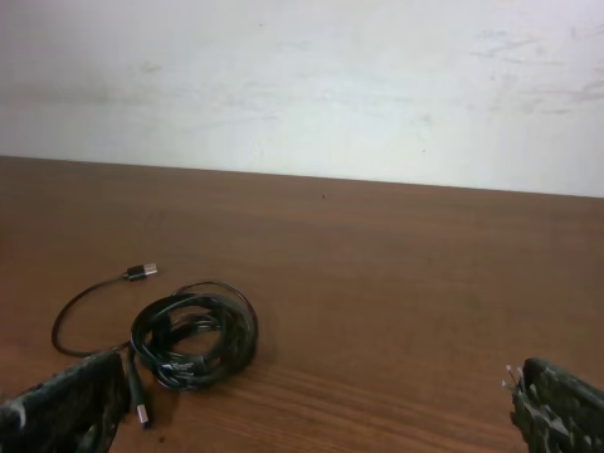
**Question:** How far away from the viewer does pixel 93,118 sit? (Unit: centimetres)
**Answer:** about 78.9cm

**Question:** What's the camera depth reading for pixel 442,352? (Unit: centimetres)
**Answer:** about 31.8cm

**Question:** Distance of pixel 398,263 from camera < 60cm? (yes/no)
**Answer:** yes

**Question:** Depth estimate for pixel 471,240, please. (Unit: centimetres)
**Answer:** about 45.9cm

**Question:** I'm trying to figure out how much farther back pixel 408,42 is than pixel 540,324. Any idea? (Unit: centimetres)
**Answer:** about 19.8cm

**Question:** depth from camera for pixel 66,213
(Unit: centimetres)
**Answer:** about 62.1cm

